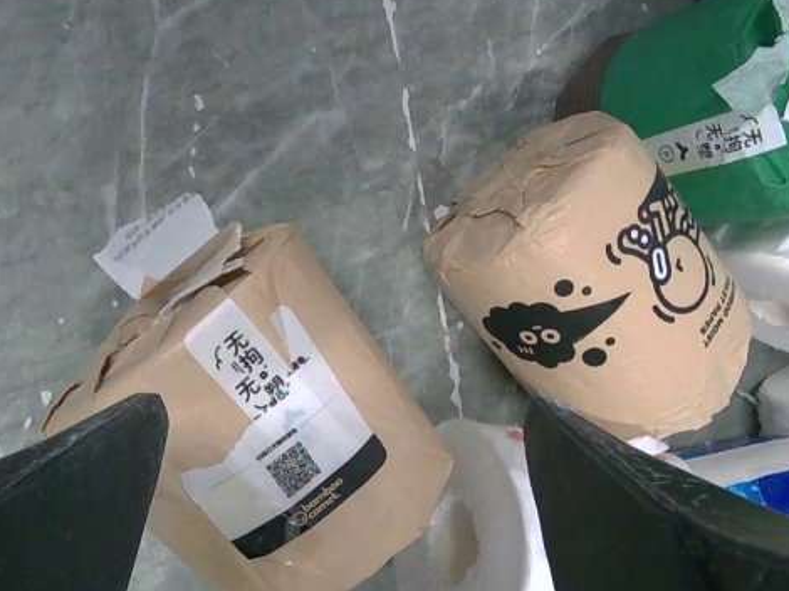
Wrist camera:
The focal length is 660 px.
### Tap the green roll at (759, 89) on its left side, camera view. Does the green roll at (759, 89) end up farther or closer, relative to the cartoon brown roll at (573, 254)?
farther

### If this photo were printed on thin paper and viewed from the front, which side would the green roll at (759, 89) be on, right or left?
right

### Does the white label at (732, 136) appear somewhere other than right of the photo's centre?
no

